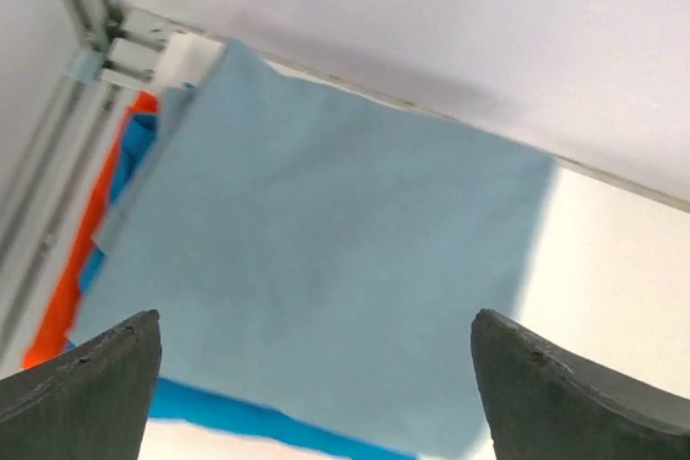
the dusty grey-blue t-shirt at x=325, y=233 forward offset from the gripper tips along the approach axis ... 14 centimeters.
